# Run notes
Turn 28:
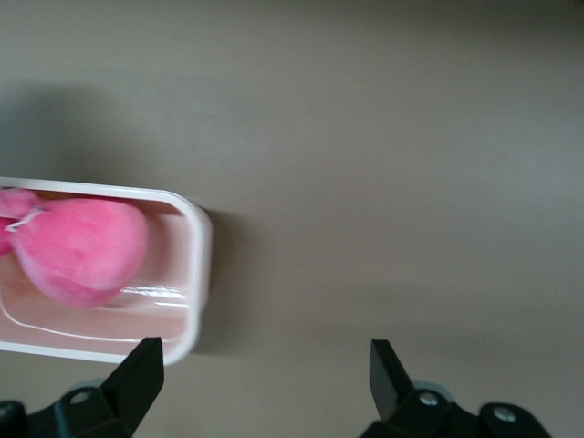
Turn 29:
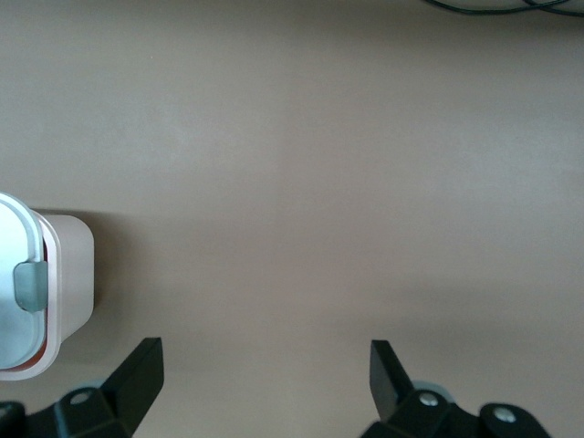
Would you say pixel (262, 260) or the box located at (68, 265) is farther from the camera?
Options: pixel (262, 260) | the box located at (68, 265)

pixel (262, 260)

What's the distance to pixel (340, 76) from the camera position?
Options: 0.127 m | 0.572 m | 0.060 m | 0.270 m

0.572 m

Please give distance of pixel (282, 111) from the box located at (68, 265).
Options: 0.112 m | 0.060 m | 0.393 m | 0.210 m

0.393 m

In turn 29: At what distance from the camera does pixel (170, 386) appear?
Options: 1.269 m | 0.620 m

0.620 m

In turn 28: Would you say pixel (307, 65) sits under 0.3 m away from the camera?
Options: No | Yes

No

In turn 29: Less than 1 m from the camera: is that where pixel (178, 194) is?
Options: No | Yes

Yes

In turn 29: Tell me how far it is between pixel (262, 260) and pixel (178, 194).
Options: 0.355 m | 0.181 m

0.181 m

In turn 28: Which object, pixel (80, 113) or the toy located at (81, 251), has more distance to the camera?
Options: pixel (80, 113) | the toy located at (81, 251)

pixel (80, 113)

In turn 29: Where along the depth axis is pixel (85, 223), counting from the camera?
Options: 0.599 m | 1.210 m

0.599 m

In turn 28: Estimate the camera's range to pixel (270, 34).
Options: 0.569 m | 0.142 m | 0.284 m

0.569 m

